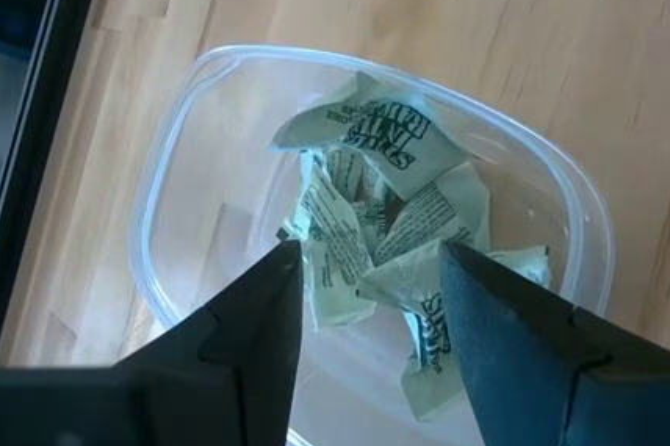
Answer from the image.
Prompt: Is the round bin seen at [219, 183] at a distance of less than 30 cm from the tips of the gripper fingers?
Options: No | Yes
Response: Yes

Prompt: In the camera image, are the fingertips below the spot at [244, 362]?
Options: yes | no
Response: no

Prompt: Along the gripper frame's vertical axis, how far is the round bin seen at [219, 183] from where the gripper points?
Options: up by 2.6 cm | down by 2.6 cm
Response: down by 2.6 cm

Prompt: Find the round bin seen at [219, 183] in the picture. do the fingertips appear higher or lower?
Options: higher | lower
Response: lower

